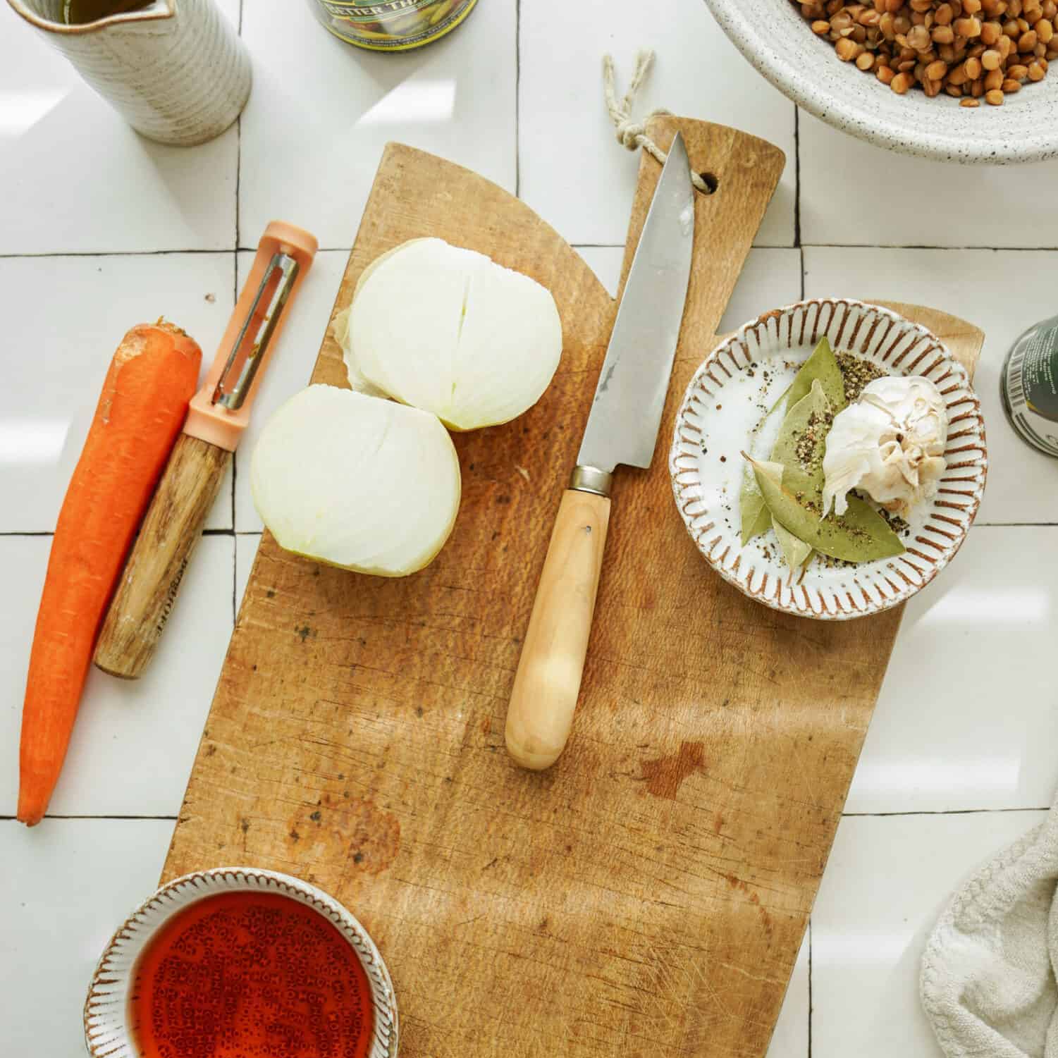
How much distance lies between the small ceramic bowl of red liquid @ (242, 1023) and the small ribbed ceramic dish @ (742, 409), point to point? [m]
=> 0.272 metres
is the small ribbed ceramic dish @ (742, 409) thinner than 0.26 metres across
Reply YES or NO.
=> YES
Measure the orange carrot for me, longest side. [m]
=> 0.187 metres
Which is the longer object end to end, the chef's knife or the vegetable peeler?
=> The chef's knife
